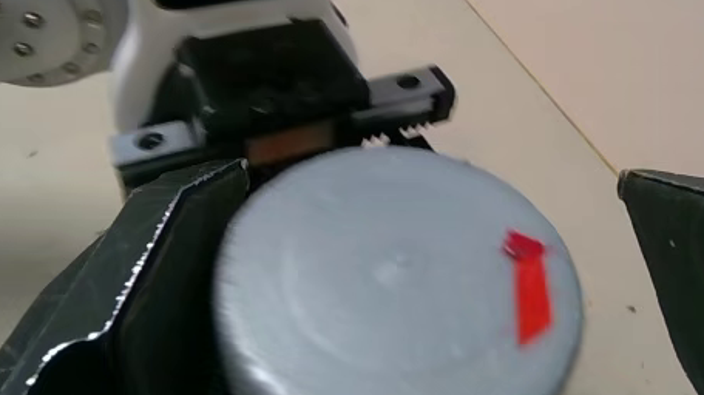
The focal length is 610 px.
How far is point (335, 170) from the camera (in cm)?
9.1
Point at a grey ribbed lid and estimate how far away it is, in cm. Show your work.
Pixel: (363, 275)
Edge pixels: (221, 255), (576, 342)
Apparent span = √((576 − 221)² + (342 − 255)²) = 366 px
Real span ≈ 4.5 cm
Depth = focal length × real span ÷ apparent span = 610 × 4.5 ÷ 366 = 7.5 cm
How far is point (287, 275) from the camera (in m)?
0.08
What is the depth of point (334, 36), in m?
0.15
